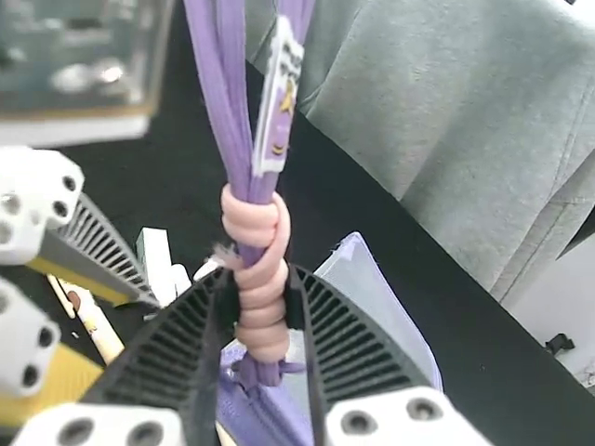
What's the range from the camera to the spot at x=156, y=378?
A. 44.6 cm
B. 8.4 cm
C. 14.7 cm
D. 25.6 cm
B
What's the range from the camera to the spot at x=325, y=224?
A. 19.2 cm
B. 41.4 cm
B
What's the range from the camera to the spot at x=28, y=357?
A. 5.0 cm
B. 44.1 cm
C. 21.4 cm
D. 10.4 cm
D
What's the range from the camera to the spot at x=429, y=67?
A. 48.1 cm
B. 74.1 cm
A
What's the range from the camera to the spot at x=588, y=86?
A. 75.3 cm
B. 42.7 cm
B
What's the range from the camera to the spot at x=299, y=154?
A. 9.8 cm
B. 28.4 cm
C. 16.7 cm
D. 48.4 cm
D
